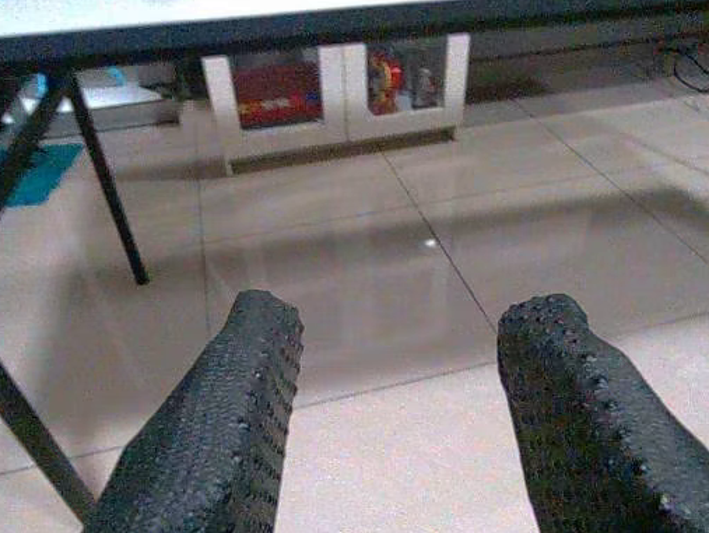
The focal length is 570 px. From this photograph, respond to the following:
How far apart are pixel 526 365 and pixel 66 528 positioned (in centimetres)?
97.9

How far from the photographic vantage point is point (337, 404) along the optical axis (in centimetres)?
100.8

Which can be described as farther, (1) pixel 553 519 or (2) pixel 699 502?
(1) pixel 553 519

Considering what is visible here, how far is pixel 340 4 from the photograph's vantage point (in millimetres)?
417

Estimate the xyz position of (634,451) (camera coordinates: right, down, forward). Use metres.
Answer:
(0.031, 0.020, 0.062)

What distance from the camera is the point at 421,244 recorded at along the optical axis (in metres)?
1.331

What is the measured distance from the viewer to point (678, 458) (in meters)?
0.060

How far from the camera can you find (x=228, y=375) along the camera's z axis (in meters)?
0.072

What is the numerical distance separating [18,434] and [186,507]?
2.515 ft

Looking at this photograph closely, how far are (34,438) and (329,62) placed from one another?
111.4 centimetres

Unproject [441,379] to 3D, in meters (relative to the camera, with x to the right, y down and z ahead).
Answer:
(0.160, 0.208, 1.040)

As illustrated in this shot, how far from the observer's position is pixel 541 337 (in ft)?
0.288

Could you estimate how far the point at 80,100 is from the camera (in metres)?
1.007

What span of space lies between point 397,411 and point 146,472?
966mm

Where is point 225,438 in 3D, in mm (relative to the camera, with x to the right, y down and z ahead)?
(-14, 19, 64)

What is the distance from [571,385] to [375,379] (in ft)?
3.251

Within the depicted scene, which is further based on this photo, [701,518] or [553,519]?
[553,519]

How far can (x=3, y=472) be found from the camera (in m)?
0.935

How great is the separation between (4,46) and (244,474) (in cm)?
44.3

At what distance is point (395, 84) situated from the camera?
1562 mm
